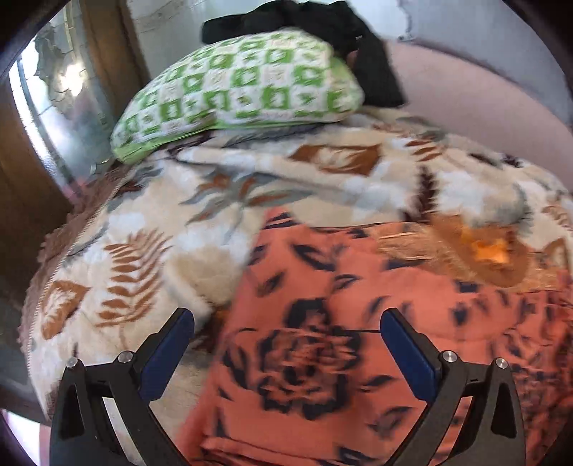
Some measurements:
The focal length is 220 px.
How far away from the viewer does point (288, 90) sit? 260 mm
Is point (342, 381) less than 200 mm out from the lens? Yep
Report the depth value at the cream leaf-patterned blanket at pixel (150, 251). 227 mm
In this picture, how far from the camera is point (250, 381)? 109 mm
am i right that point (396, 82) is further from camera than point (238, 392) Yep
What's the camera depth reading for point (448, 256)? 159 mm
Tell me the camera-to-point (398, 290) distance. 143 mm
